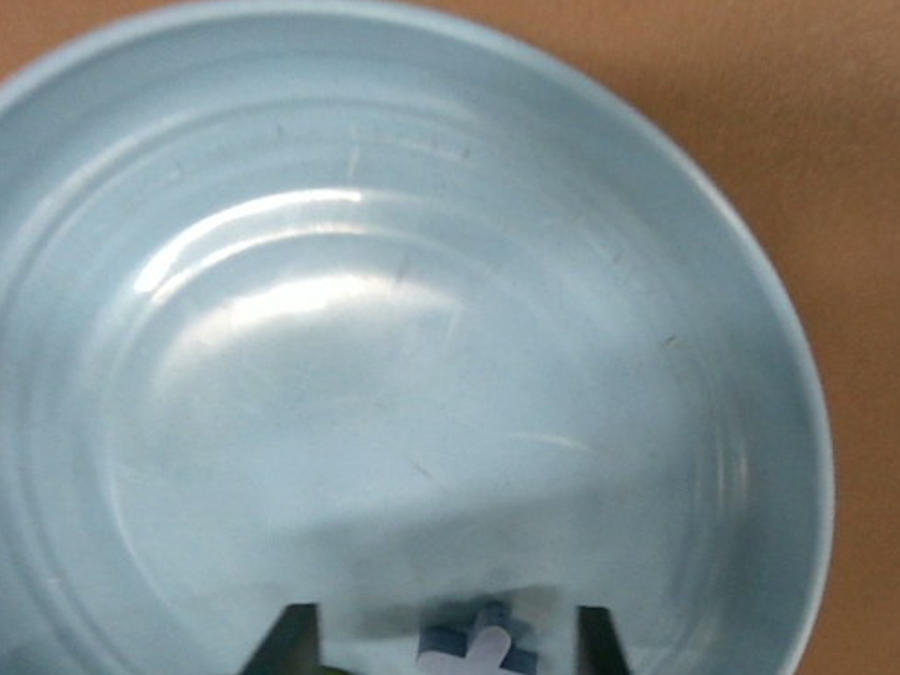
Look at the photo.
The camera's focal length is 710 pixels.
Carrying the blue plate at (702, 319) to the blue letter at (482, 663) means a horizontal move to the left in the frame.
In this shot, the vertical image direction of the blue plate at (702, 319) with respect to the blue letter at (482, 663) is up.
